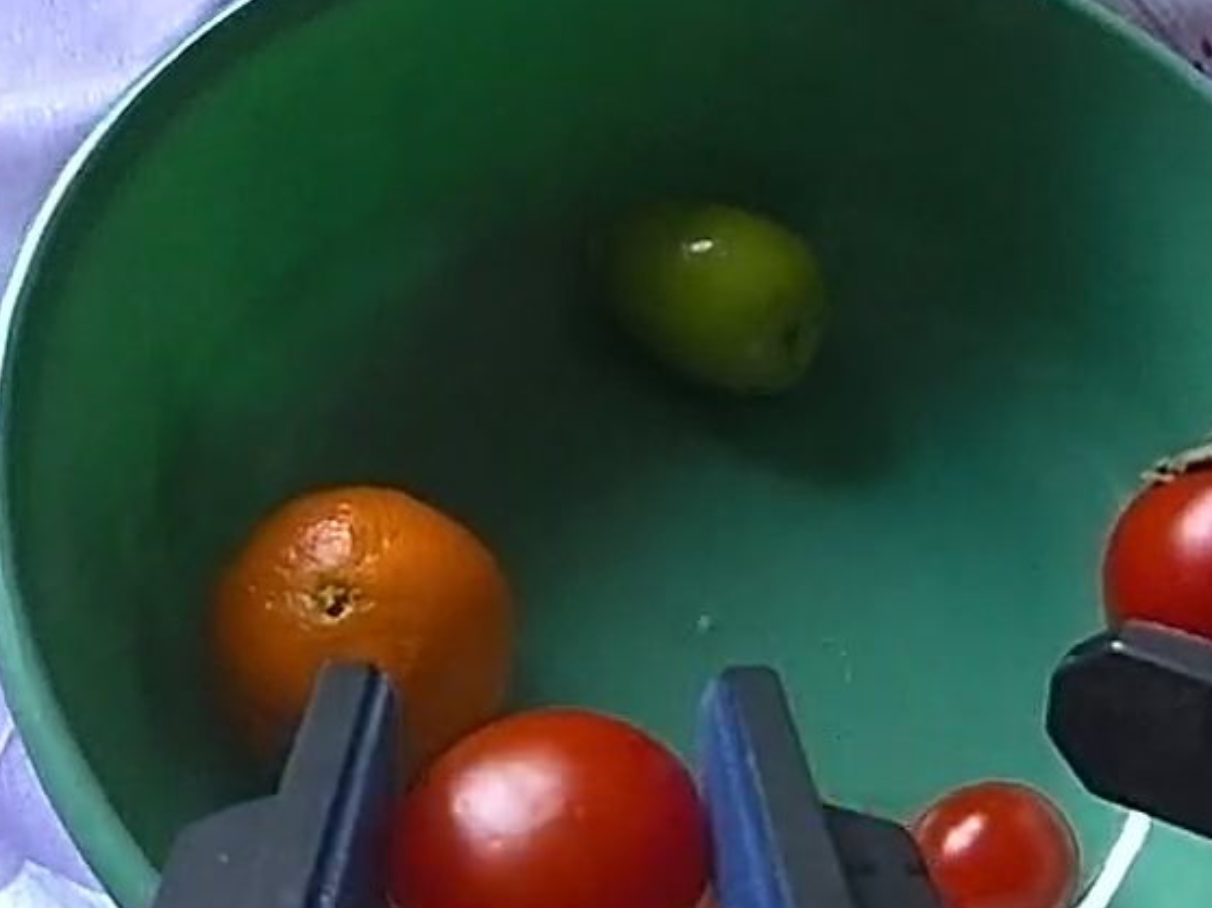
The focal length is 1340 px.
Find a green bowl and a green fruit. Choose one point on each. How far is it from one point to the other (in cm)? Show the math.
Green bowl: pixel (314, 260), depth ≈ 21.8 cm
Green fruit: pixel (712, 290), depth ≈ 23.4 cm
Difference across the image ≈ 6.7 cm
Depth difference = 23.4 - 21.8 = 1.6 cm
Distance = √(difference across the image² + depth difference²) = √(6.7² + 1.6²) = 6.9 cm
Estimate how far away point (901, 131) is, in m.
0.24
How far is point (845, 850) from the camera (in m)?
0.09
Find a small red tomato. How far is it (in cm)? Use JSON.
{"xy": [555, 839], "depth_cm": 10.4}
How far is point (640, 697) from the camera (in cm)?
21.2
